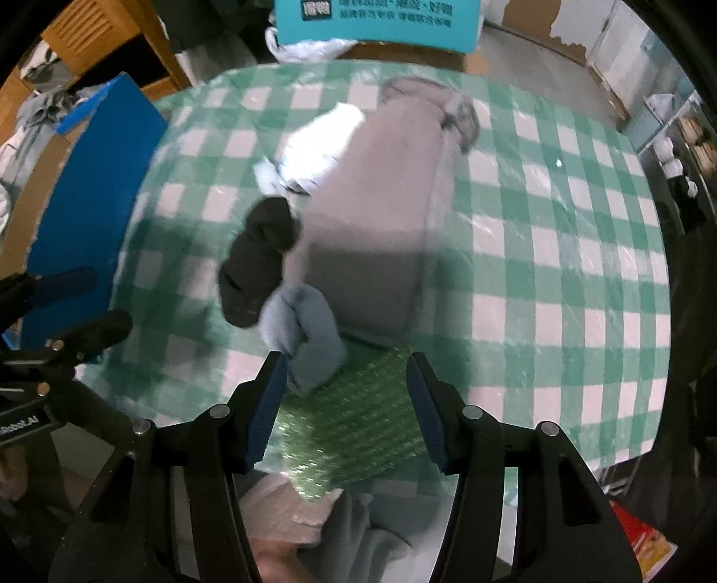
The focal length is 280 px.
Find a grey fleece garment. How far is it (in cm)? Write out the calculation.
Position in the image: (372, 223)
Edges: (323, 183), (442, 225)
Size in the image = sqrt((442 - 323)^2 + (225 - 183)^2) = 126 px
Actual size ≈ 8.8 cm
Distance from the camera = focal length * actual size / size in the image = 280 * 8.8 / 126 = 19.6 cm
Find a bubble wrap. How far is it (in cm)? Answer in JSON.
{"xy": [342, 434], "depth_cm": 15.2}
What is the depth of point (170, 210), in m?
0.213
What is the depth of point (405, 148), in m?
0.175
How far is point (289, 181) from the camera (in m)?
0.199
